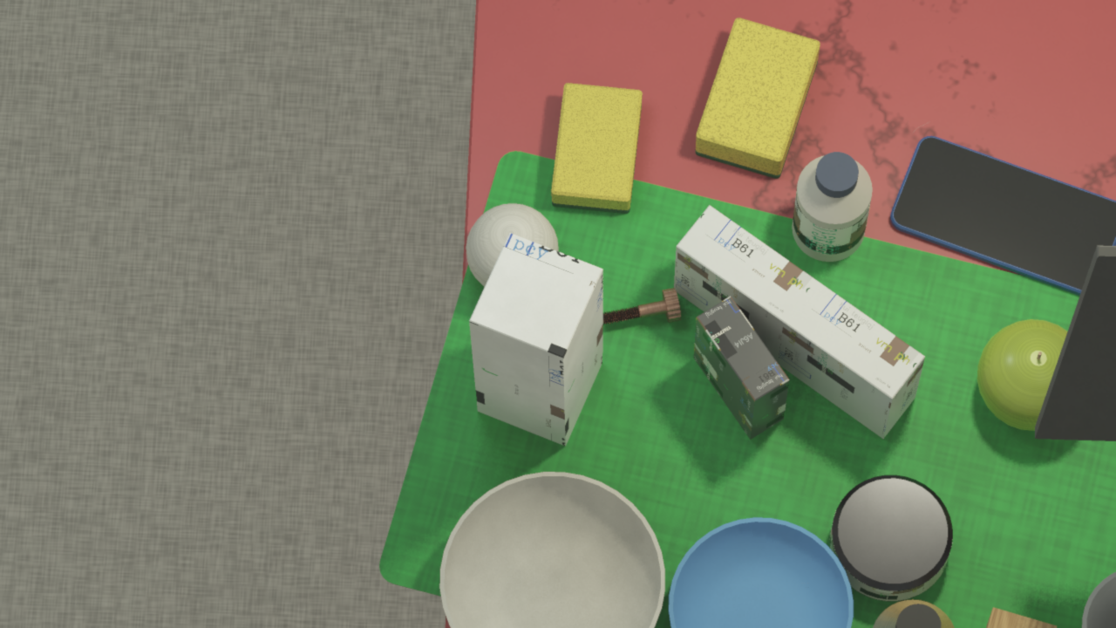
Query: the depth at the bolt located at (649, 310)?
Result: Close to 2.76 meters.
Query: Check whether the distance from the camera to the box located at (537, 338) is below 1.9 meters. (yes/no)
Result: no
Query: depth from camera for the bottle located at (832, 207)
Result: 2.71 meters from the camera.
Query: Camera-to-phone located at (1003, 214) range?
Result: I'd estimate 2.79 meters.
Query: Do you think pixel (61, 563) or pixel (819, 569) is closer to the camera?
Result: Should be pixel (819, 569).
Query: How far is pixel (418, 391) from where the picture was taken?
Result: It's roughly 3.75 meters from the lens.
